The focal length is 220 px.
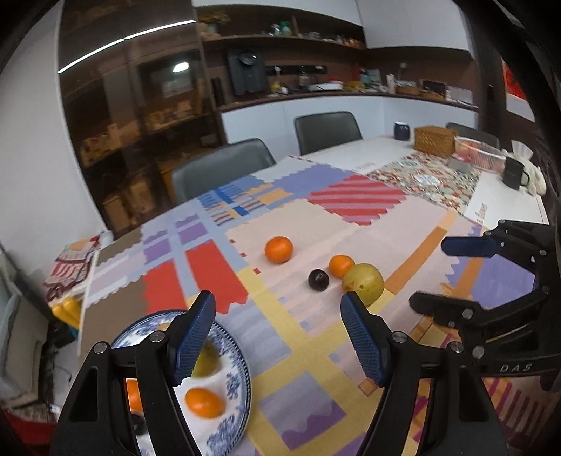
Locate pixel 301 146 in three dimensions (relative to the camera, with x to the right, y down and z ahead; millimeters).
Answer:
(107, -417, 914)

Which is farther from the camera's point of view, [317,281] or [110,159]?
[110,159]

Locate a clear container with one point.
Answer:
[477, 154]

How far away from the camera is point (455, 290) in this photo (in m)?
0.209

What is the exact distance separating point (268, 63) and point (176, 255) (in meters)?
1.671

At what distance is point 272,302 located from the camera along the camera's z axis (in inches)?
10.30

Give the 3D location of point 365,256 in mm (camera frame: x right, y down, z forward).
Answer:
(128, 26, 296)

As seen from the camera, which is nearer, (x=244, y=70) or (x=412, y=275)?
(x=412, y=275)

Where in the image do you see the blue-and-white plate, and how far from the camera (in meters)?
[231, 414], 0.144 meters

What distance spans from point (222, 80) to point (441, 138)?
140.1 cm

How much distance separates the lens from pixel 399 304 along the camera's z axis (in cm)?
22.0

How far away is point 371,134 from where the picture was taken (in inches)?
63.50

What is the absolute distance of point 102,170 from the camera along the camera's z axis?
0.879 m

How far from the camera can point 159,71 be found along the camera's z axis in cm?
81.4

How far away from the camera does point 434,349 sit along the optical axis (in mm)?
63

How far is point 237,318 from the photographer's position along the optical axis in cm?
24.9

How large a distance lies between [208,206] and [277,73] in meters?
1.462

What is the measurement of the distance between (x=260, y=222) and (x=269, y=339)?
0.248 metres

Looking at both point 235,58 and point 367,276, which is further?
point 235,58
